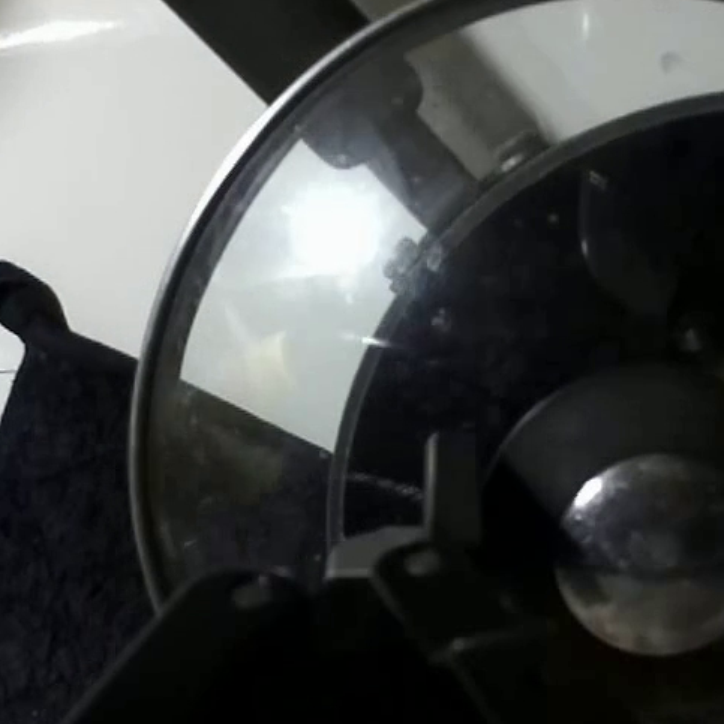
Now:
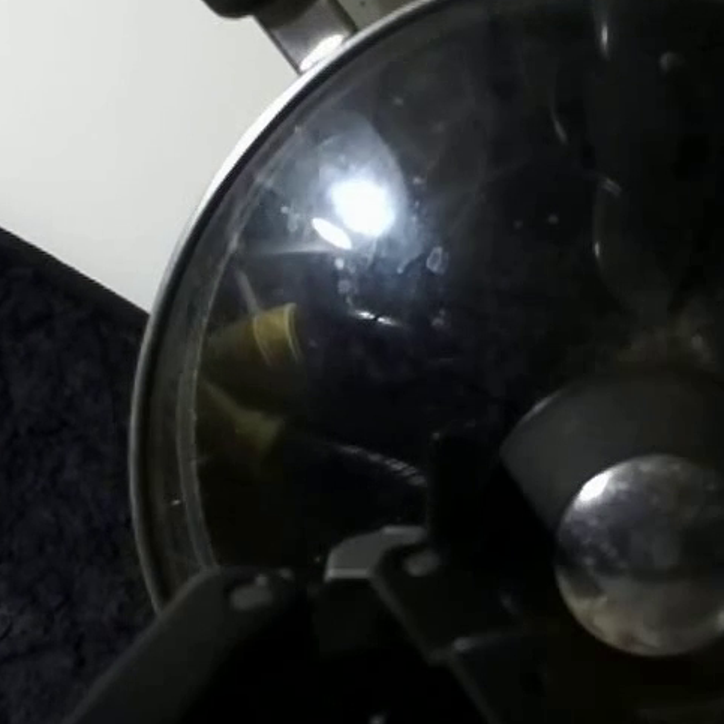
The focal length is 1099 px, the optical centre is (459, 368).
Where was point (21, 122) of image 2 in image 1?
[123, 248]
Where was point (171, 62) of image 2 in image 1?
hidden
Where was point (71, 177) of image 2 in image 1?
hidden
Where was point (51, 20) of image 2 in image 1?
[144, 150]
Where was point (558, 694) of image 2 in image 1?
on the gripper
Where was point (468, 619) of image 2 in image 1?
on the gripper
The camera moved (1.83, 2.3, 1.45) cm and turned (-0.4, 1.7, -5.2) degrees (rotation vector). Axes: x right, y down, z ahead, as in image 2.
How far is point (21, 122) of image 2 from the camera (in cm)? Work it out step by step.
In image 1: (123, 248)
Lens distortion: small
Without the rotation = (123, 248) rotated by (0.4, -1.7, 5.2) degrees = (100, 207)
Disparity in y = 207 - 122 = 85 px
Pixels from centre = 207 - 368 = -161 px
Depth = (focal length * move down - pixels from centre * move ahead) / disparity = (1099 * 2.3 - (-161) * 1.45) / 85 = (2527.7 - (-233.45)) / 85 = 2761.15 / 85 = 32.5 cm
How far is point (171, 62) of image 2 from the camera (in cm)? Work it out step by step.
In image 1: hidden, so can't triangulate
Estimated depth ~ 32.1 cm
